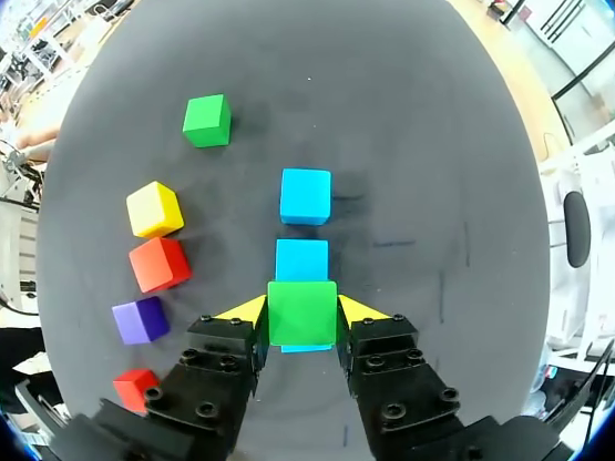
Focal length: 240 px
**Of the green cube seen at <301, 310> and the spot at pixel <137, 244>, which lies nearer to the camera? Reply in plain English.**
Between the green cube seen at <301, 310> and the spot at pixel <137, 244>, the lens is nearest to the green cube seen at <301, 310>.

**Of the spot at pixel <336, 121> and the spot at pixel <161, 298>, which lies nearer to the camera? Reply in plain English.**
Between the spot at pixel <336, 121> and the spot at pixel <161, 298>, the lens is nearest to the spot at pixel <161, 298>.

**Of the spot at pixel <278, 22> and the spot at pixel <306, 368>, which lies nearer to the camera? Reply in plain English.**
Between the spot at pixel <278, 22> and the spot at pixel <306, 368>, the lens is nearest to the spot at pixel <306, 368>.

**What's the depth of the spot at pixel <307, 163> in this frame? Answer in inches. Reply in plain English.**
The spot at pixel <307, 163> is at a depth of 6.8 inches.

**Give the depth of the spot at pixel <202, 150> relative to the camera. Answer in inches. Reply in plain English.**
The spot at pixel <202, 150> sits 6.7 inches from the camera.

